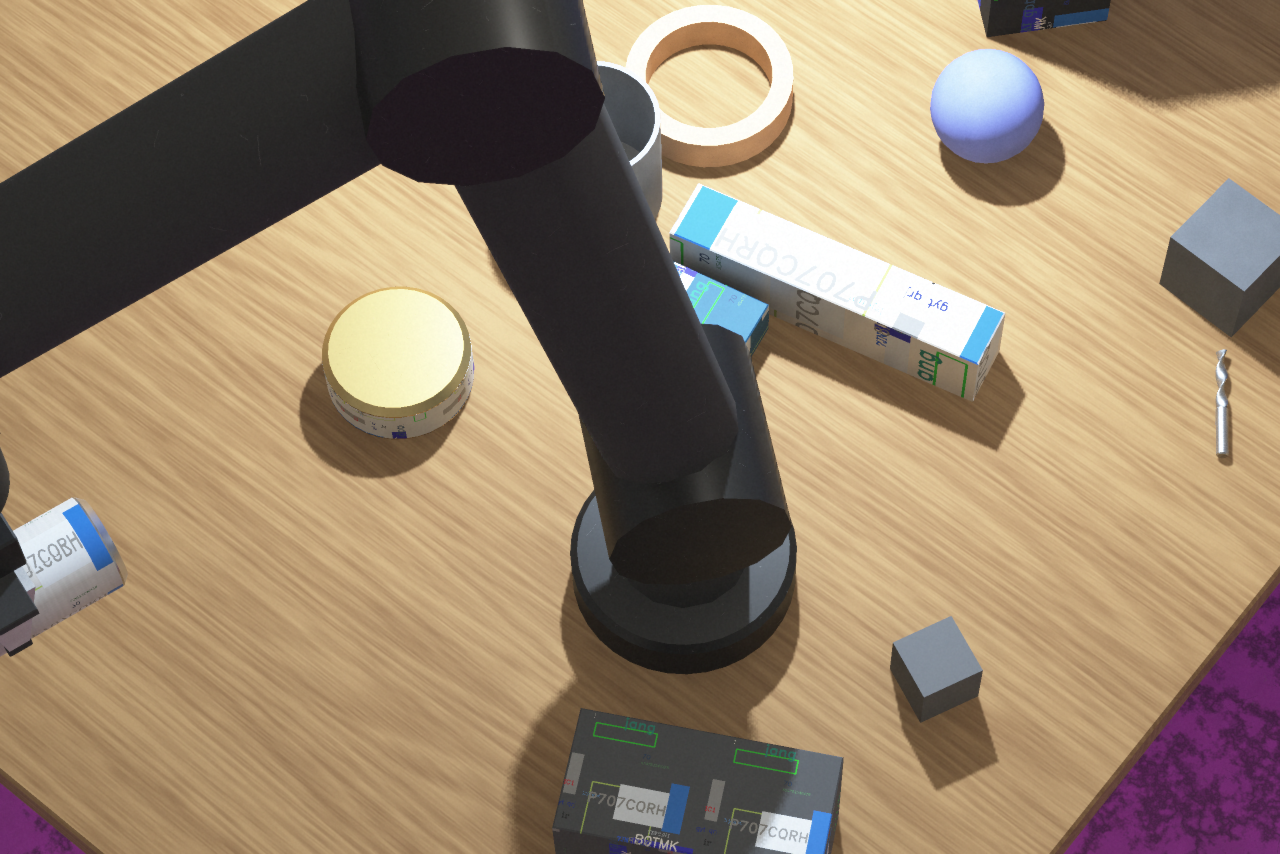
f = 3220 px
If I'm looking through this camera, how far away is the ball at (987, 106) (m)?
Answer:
about 1.86m
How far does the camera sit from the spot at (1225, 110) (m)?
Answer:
about 1.93m
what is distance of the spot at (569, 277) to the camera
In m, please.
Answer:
about 1.41m
